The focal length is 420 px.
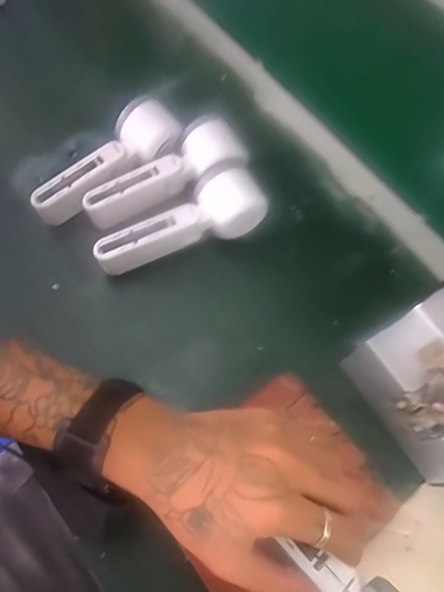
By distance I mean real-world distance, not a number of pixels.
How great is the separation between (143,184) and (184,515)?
290mm

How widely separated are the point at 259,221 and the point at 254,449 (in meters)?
0.236

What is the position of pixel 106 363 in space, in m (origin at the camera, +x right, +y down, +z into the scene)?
(-0.105, 0.061, 0.384)

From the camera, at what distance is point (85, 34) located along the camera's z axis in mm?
703

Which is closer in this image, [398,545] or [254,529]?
[254,529]

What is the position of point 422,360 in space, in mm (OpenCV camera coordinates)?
(147, 47, 310)

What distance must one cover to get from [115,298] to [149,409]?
0.162m

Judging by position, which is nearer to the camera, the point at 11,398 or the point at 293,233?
the point at 11,398

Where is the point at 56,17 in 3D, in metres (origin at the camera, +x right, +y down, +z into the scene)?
(-0.250, -0.420, 0.639)

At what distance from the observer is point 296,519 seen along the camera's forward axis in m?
0.236

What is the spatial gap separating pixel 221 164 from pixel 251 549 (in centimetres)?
31.4

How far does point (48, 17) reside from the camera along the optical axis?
2.066ft

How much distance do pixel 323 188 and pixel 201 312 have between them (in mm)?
186

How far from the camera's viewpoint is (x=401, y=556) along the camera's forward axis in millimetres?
332

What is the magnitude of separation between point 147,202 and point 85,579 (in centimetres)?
38.9

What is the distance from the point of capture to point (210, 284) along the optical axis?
421 mm

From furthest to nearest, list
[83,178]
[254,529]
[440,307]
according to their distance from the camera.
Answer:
[83,178]
[440,307]
[254,529]

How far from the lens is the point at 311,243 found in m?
0.438

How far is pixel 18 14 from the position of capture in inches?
23.26

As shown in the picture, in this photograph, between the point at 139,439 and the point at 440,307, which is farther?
the point at 440,307

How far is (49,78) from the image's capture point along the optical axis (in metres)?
0.745

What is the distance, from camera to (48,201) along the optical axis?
395 mm

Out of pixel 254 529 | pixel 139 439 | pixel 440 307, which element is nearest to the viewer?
pixel 254 529
